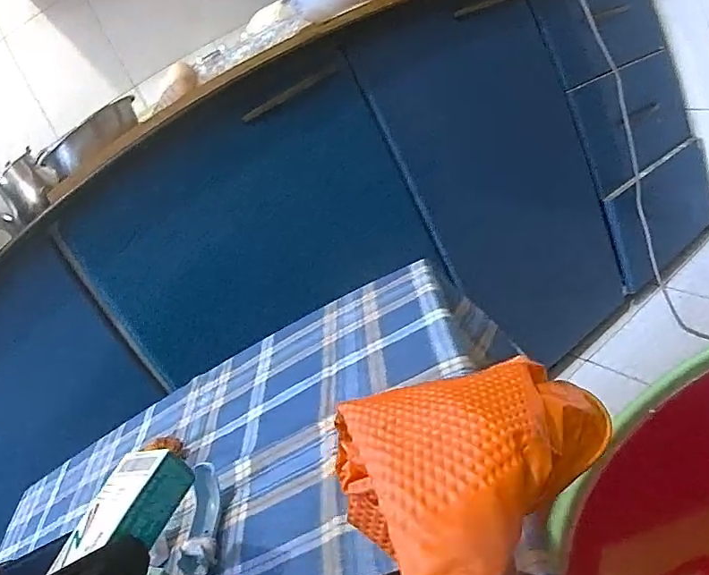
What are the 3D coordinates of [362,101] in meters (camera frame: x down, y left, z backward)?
(-0.280, -0.003, -0.793)

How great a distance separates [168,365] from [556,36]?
0.867 metres

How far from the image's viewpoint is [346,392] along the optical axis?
36.4 centimetres

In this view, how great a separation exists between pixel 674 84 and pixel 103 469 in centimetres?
131.8

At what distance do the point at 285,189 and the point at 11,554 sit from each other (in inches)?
22.91

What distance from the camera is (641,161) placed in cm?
106.1

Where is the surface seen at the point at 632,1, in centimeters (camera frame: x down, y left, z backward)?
(-66.0, -55.5, -97.5)

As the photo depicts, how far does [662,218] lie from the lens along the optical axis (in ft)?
3.654

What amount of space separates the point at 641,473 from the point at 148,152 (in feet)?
2.193

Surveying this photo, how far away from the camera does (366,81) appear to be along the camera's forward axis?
791 millimetres

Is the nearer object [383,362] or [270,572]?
[270,572]

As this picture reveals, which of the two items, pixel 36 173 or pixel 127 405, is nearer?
pixel 127 405

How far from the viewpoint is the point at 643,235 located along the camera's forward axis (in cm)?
109.8

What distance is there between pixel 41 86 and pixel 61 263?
63.1 cm

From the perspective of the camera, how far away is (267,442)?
363 mm

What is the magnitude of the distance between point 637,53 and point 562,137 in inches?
12.49

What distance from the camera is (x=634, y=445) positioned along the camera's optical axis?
0.861 feet

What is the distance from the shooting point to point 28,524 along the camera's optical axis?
19.54 inches

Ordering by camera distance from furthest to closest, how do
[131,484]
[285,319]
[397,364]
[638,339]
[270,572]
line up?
[638,339]
[285,319]
[397,364]
[270,572]
[131,484]

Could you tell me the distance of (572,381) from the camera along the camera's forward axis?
1.047 meters

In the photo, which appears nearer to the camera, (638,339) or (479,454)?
(479,454)

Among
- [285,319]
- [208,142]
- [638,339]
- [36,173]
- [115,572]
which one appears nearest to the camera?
[115,572]

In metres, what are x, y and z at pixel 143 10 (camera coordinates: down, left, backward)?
(-0.640, 0.496, -1.073)
